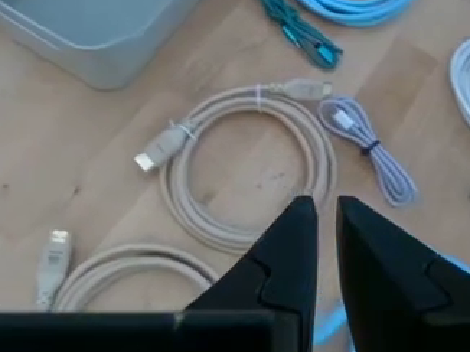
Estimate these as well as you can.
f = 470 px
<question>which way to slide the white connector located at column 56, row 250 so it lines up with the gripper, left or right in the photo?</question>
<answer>Right.</answer>
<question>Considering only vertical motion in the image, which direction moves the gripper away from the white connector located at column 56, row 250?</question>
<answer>Up.</answer>
